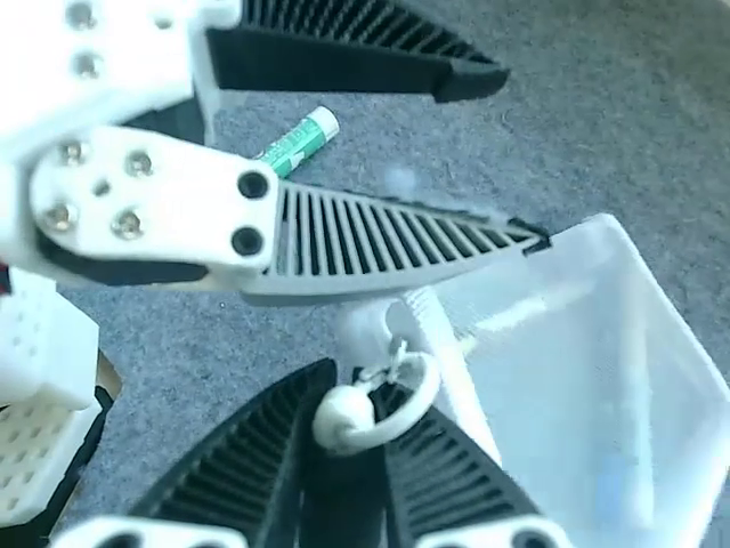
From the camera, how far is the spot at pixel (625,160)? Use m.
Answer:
0.335 m
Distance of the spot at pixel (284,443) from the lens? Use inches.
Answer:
3.7 in
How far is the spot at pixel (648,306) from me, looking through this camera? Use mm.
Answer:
284 mm
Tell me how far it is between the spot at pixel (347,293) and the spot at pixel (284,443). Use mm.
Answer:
30 mm
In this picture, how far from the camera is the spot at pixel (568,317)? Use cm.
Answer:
28.1 cm
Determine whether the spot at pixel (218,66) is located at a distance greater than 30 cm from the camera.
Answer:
no
